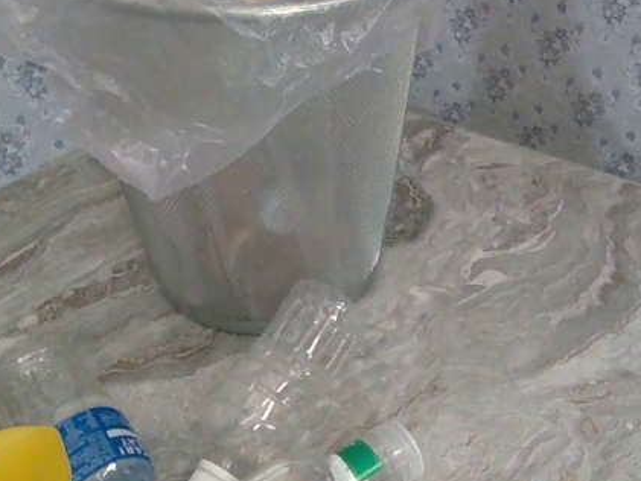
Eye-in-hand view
Judge whether point (198,79) lies more than 15 centimeters away from the camera. Return a boolean. Answer: true
Judge whether point (503,28) lies more than 30 centimeters away from the camera. Return a boolean. Answer: true
Judge whether point (463,261) lies more than 100 centimeters away from the camera. Return a boolean. Answer: false
Judge whether point (134,19) lies more than 10 centimeters away from the camera. Return a boolean. Answer: true
